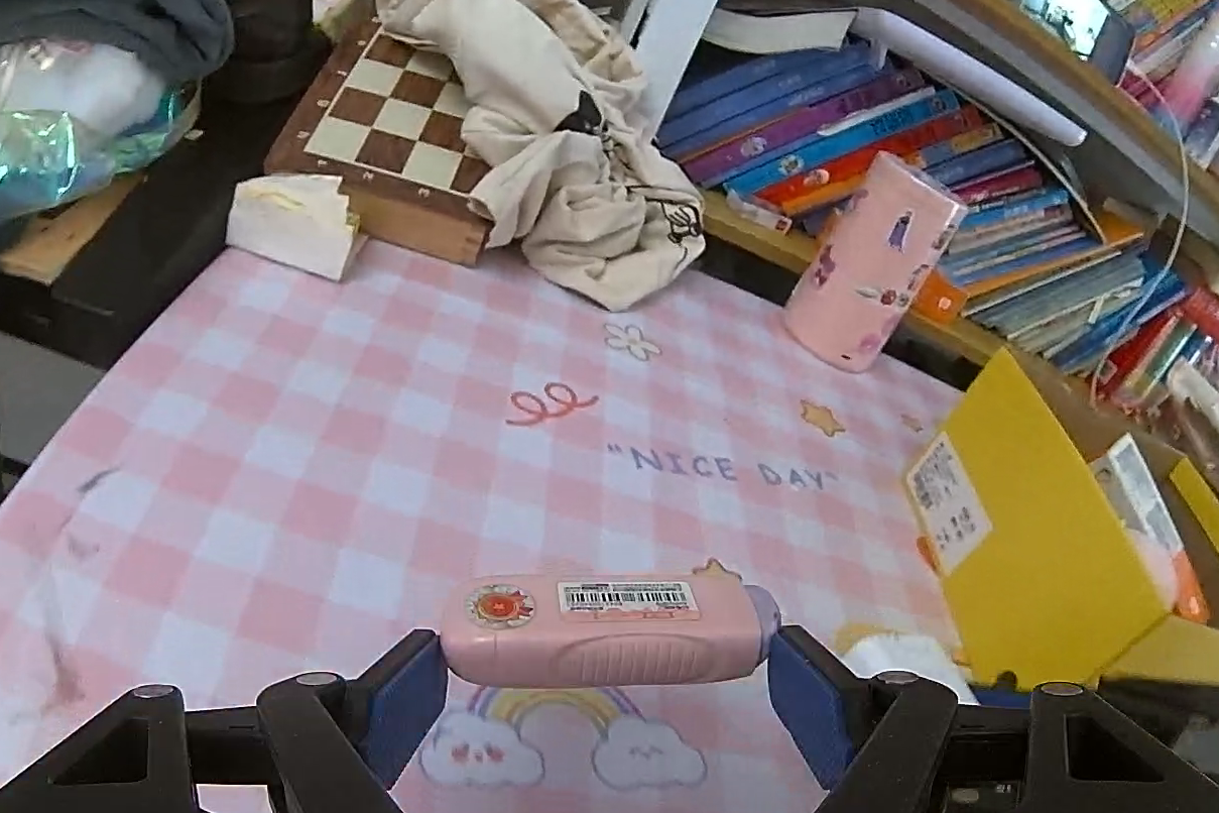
Input: From the image, estimate how long the pink case really is.
(a) 1.7 centimeters
(b) 2.6 centimeters
(c) 4.2 centimeters
(d) 6.7 centimeters
Output: (d)
Input: What width must the gripper clear to close on the pink case?
Output: 2.3 centimeters
Input: what depth is the pink checked table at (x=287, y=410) at
(a) 21.8 centimeters
(b) 31.1 centimeters
Output: (b)
Input: Give the depth of the pink case relative to the camera.
(a) 14.3 centimeters
(b) 28.6 centimeters
Output: (a)
Input: What's the spatial distance between the pink case at (x=604, y=630) and the pink checked table?
(a) 22.7 centimeters
(b) 11.8 centimeters
Output: (a)
